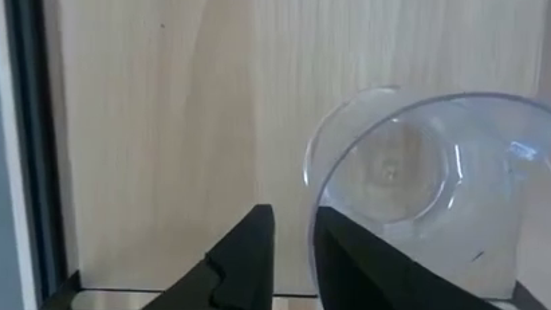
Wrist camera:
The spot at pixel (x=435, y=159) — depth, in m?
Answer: 0.187 meters
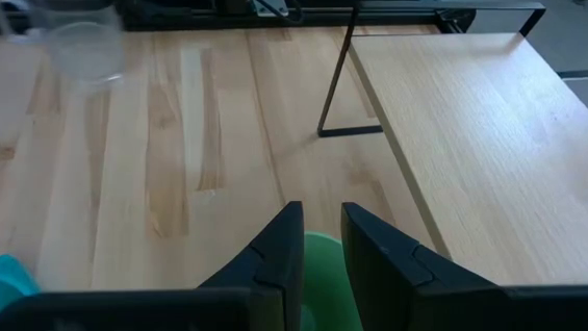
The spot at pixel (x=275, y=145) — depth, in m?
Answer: 0.419 meters
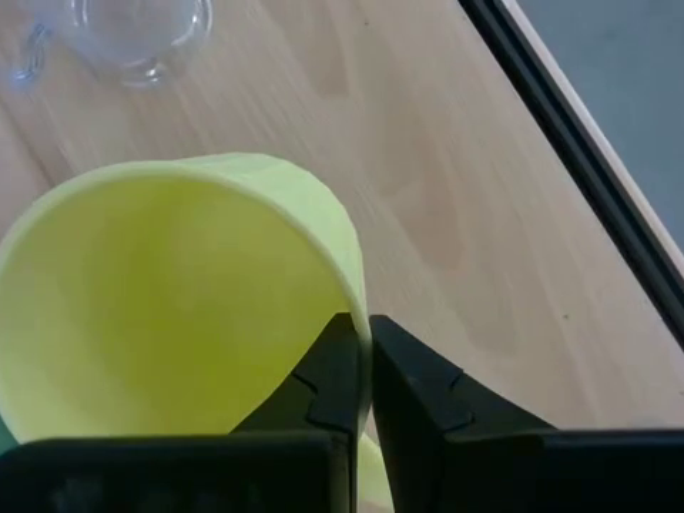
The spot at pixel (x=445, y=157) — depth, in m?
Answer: 0.218 meters
